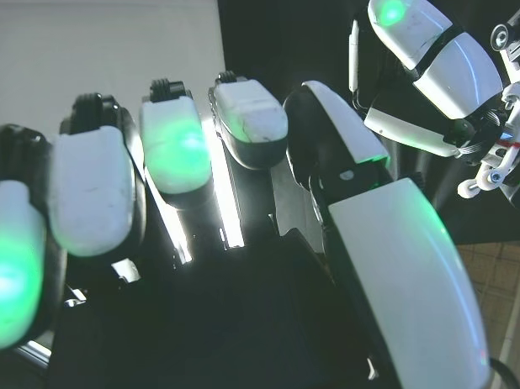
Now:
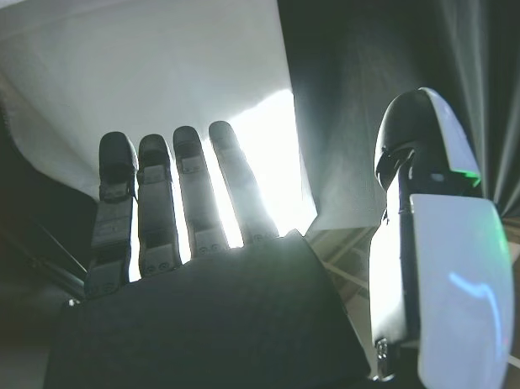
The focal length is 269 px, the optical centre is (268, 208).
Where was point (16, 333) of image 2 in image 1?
out of view
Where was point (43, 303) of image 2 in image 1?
out of view
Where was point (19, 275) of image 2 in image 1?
out of view
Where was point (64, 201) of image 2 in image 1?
out of view
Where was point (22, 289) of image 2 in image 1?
out of view
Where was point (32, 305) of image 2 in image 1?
out of view
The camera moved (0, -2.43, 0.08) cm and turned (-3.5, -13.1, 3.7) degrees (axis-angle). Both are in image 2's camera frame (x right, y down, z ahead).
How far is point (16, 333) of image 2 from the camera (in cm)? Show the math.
Same point in image 1: out of view, so can't triangulate
Depth ≈ 35.1 cm
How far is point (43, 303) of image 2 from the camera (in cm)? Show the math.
Same point in image 1: out of view, so can't triangulate
Depth ≈ 39.1 cm
